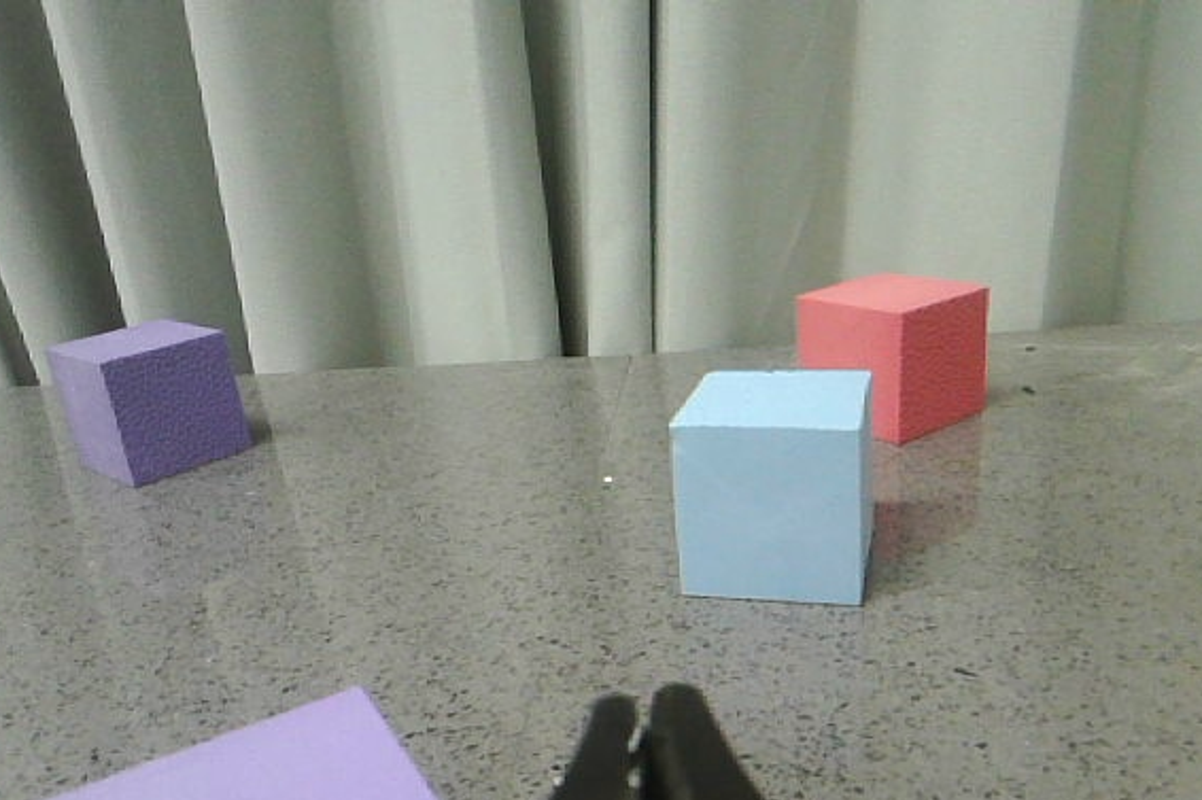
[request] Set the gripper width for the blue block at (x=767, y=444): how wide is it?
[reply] approximately 6.1 cm
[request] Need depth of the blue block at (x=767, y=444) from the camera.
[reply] approximately 32.6 cm
